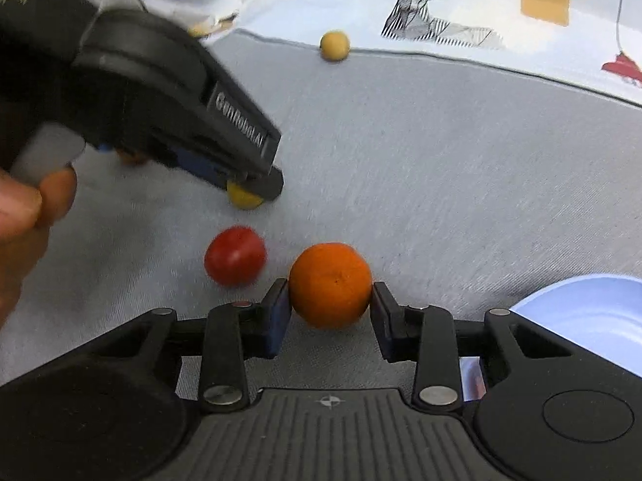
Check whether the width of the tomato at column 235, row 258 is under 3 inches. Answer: yes
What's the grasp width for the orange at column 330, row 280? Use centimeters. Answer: 3.1 centimeters
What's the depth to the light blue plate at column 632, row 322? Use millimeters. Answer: 139 millimeters
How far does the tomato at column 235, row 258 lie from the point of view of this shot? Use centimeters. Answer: 17.9 centimeters
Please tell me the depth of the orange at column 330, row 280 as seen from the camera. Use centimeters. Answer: 13.1 centimeters
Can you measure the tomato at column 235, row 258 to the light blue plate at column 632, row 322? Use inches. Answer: 8.5 inches
